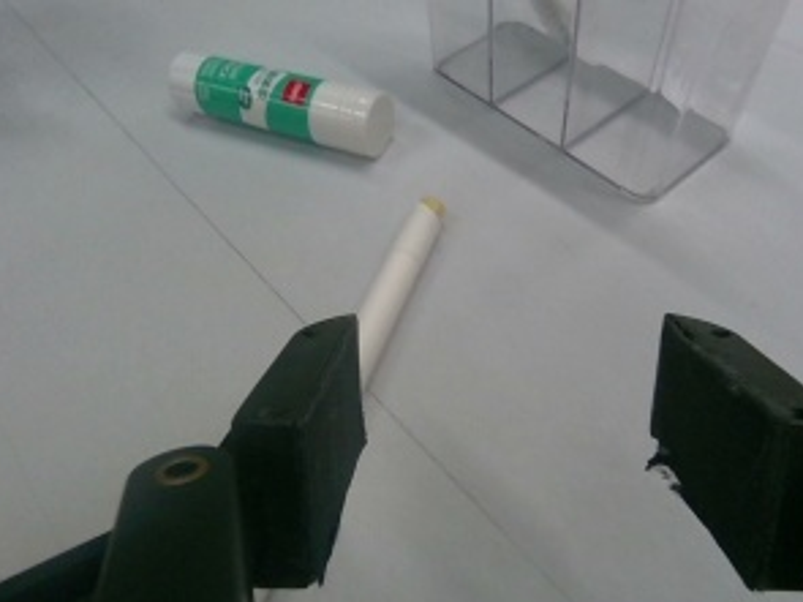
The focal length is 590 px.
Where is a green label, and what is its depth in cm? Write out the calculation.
Location: (254, 96)
Endpoints: (251, 123), (262, 70)
Size in the image = √((262 − 251)² + (123 − 70)²) = 54 px
Actual size ≈ 2.1 cm
Distance from the camera = focal length × actual size ÷ size in the image = 590 × 2.1 ÷ 54 = 22.9 cm
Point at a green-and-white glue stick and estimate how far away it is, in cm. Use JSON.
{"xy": [330, 115], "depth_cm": 22.8}
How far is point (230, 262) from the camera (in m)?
0.215
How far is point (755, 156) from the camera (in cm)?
23.4
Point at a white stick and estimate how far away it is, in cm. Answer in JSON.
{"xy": [406, 257], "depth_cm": 19.9}
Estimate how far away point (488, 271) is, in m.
0.208
